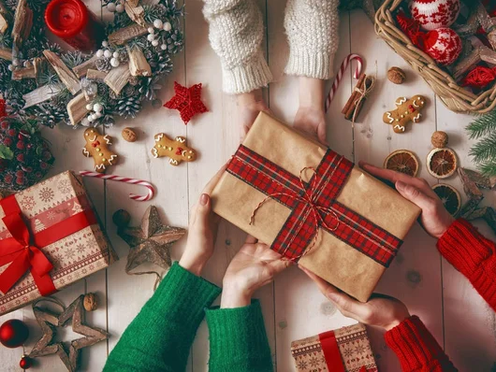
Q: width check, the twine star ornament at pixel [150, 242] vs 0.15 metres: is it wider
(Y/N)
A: N
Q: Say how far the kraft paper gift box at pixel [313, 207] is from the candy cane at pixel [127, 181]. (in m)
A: approximately 0.38 metres
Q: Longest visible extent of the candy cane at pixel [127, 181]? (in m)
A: approximately 0.14 metres
